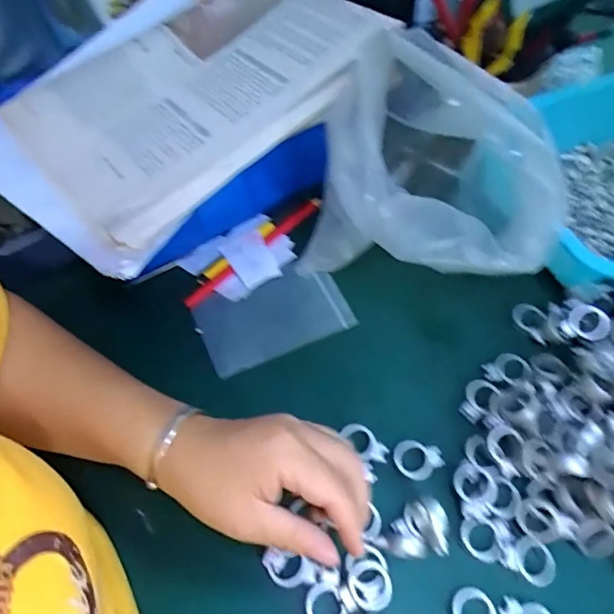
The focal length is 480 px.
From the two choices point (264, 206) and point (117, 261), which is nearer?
point (117, 261)

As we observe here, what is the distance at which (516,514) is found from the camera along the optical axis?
0.328m

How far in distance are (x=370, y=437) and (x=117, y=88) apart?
35.8 cm

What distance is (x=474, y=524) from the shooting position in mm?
326

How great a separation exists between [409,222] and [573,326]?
18.8 cm

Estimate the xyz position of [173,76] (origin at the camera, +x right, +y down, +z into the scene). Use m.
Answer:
(-0.120, -0.208, 0.427)

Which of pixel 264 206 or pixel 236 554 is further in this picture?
pixel 264 206

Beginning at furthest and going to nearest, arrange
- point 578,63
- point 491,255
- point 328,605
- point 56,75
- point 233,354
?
point 578,63
point 56,75
point 233,354
point 491,255
point 328,605

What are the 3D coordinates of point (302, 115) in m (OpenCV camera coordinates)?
(-0.004, -0.146, 0.363)

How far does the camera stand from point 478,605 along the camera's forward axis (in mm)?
306

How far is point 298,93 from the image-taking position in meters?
0.363

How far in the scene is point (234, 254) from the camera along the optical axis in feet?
1.436

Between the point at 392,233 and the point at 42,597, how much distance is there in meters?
0.263

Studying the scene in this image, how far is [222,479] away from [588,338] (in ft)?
1.009

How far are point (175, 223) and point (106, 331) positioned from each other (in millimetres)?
159

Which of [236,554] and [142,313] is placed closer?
[236,554]

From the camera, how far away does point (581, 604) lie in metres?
0.311

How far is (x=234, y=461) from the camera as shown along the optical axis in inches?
10.51

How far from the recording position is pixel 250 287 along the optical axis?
1.410 feet

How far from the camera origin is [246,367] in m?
0.394

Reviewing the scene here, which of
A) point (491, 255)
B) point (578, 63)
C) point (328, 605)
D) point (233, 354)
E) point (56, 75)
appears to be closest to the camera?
point (328, 605)

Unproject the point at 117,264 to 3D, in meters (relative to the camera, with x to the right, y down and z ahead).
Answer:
(-0.128, -0.029, 0.322)
